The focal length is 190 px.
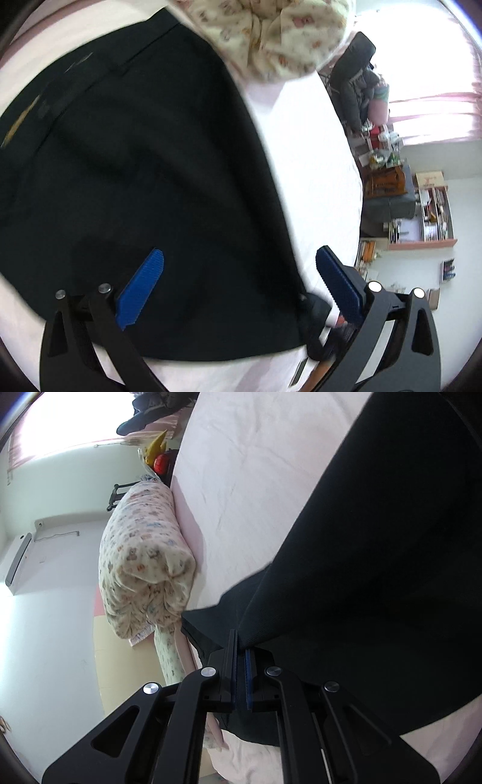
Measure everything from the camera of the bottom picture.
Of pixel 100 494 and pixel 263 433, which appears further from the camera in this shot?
pixel 100 494

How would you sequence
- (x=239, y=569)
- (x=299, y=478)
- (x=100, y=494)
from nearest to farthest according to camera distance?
(x=299, y=478), (x=239, y=569), (x=100, y=494)

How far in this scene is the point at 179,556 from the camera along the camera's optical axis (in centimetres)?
48.0

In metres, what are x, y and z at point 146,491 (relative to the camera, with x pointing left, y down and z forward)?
(0.429, -0.440, 0.665)

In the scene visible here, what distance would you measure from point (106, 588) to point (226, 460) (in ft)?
1.747

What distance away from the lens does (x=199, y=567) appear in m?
0.514

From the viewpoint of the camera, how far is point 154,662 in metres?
0.988

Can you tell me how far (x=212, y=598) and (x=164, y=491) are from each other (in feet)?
2.086

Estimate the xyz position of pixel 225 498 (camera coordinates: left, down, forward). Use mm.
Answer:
(34, -189, 355)

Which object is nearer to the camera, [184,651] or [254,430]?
[254,430]

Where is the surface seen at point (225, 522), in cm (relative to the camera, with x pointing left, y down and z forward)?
(3.3, -13.9, 36.7)

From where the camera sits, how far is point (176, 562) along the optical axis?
0.479 meters

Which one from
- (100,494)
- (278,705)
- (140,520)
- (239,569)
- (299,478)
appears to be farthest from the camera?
(100,494)

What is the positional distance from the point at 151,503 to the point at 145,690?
0.739 meters

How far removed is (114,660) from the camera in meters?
0.906

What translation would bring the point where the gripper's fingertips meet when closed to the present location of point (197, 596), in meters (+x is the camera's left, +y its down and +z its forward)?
(0.131, -0.017, 0.415)

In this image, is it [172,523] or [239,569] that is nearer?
[239,569]

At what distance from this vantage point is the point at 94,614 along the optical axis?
1059 mm

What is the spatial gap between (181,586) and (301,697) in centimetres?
54.9

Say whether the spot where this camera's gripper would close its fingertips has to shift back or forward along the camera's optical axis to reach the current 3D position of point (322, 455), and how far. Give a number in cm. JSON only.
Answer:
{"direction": "forward", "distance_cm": 3.3}

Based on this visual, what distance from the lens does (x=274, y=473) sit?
0.760 ft

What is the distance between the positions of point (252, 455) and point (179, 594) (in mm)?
476

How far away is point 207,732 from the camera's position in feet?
1.703

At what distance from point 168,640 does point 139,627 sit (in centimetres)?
14.1

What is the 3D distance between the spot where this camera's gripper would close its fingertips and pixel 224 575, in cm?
27.5

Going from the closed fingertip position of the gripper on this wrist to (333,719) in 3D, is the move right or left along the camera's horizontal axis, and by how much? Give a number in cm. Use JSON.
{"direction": "right", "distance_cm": 3.3}

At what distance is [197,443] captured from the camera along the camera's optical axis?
466 mm
